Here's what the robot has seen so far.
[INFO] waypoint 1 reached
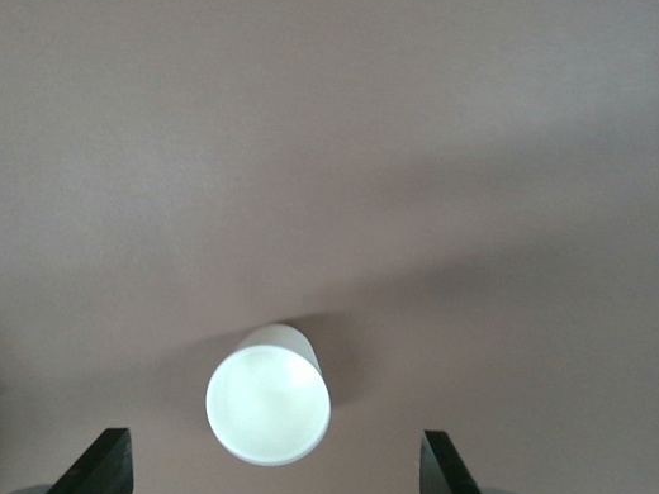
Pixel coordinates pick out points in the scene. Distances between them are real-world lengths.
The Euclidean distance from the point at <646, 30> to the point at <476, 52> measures 12 cm.
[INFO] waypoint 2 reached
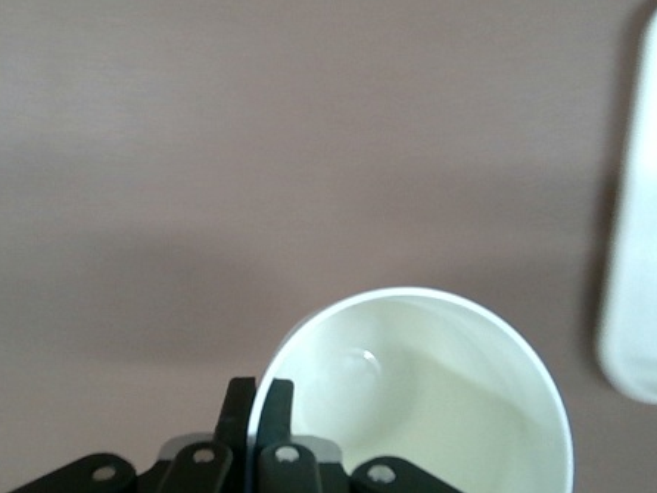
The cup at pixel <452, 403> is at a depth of 19 cm.
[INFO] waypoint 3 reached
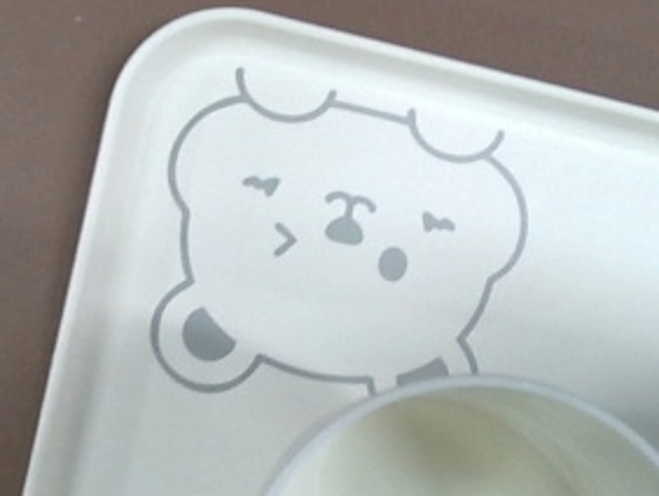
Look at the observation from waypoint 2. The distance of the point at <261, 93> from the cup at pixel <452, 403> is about 19 cm.
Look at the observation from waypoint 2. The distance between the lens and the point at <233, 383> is 16 cm.
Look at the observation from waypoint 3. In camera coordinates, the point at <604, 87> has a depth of 27 cm.
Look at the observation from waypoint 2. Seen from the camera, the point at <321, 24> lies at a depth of 30 cm.
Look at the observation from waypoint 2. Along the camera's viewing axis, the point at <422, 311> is 20 cm out.
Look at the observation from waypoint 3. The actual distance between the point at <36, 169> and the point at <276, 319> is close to 8 cm.
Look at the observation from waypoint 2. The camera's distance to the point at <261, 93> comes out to 30 cm.
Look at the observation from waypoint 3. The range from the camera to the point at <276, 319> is 25 cm.
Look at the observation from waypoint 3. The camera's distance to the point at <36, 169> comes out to 25 cm.
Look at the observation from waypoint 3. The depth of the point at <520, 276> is 26 cm.
